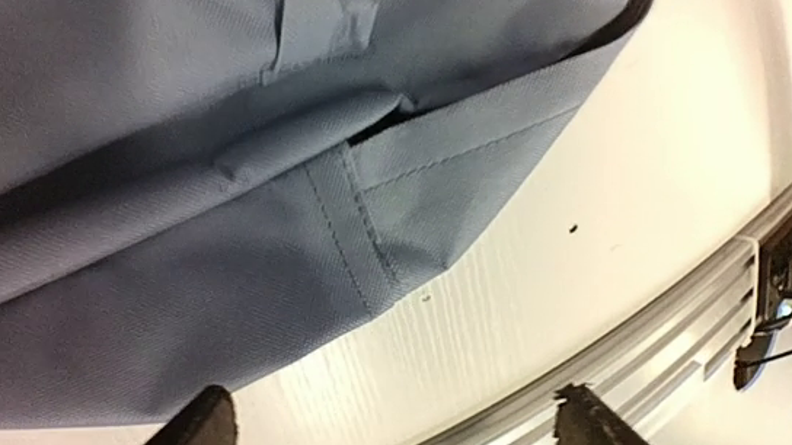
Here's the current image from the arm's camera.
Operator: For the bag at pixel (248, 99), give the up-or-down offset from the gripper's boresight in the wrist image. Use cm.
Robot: up: 4.2
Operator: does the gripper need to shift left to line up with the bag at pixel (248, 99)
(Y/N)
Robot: Y
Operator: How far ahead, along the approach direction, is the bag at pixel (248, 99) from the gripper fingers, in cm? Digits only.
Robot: 7.5
